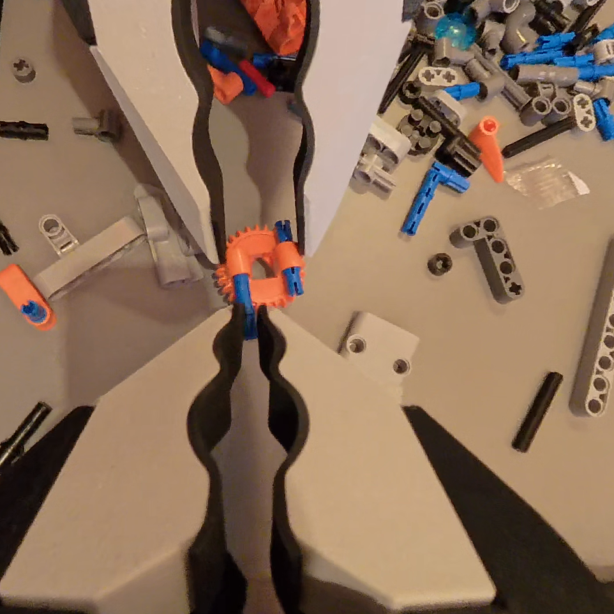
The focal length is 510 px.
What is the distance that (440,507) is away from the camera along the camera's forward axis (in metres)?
0.075

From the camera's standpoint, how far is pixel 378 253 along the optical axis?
19.2 cm

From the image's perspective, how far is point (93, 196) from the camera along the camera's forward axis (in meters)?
0.176

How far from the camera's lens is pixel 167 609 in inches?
2.53

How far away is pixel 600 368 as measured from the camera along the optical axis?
0.190 m

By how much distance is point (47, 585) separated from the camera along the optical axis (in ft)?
0.190

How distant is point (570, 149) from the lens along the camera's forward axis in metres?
0.219

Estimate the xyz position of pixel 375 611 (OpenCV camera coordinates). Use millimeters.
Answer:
(8, 38, 62)

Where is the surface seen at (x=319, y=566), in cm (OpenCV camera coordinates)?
(0.1, 3.5, 6.5)

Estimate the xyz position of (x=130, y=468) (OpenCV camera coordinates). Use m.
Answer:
(-0.028, 0.026, 0.076)

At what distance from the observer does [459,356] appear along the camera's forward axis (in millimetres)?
189

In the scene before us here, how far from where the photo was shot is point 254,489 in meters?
0.162
